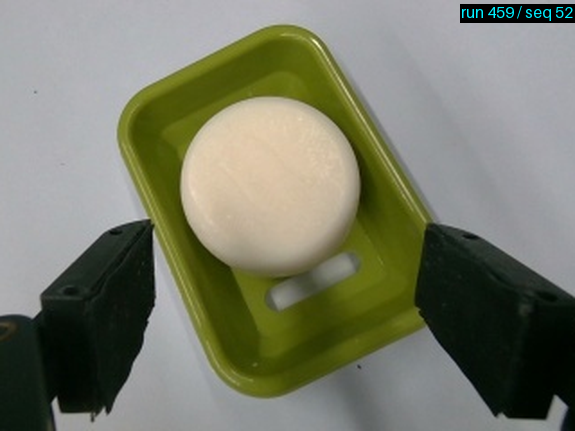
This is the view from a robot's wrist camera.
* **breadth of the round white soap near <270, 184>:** 0.060 m
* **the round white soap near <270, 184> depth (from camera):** 0.134 m
